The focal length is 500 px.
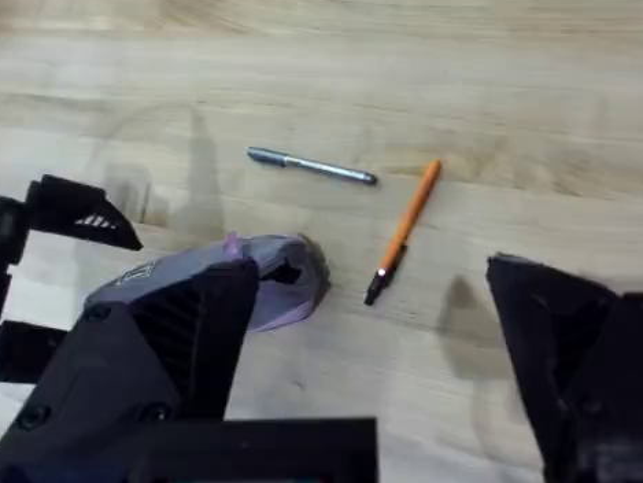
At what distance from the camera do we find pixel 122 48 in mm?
635

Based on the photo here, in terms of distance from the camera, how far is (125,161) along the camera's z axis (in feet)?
1.996

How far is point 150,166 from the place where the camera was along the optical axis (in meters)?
0.592

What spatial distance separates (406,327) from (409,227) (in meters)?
0.090

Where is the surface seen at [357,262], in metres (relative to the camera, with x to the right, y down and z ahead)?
(0.034, 0.020, 0.472)

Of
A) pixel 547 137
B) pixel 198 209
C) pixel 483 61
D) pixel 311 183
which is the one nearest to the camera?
pixel 547 137

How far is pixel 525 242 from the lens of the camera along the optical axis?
0.410 m

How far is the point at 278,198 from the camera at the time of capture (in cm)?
51.6

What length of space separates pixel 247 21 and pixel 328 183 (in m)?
0.218

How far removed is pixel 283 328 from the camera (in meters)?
0.495

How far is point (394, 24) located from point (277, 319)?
30.8 centimetres

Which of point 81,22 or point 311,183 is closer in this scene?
point 311,183

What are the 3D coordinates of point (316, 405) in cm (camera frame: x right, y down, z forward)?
(-0.4, 15.2, 47.1)

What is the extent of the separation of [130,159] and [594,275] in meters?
0.507

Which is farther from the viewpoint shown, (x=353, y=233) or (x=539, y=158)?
(x=353, y=233)

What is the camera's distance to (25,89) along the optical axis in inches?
27.48

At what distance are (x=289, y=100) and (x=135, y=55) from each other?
0.750 feet

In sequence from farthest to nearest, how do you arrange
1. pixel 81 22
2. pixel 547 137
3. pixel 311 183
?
pixel 81 22 > pixel 311 183 > pixel 547 137

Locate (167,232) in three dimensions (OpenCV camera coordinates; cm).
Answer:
(-16.7, -1.0, 56.8)

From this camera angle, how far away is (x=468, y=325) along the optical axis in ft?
1.384

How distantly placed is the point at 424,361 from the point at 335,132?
0.236 m

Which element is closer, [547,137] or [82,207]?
[547,137]

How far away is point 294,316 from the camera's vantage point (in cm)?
47.2
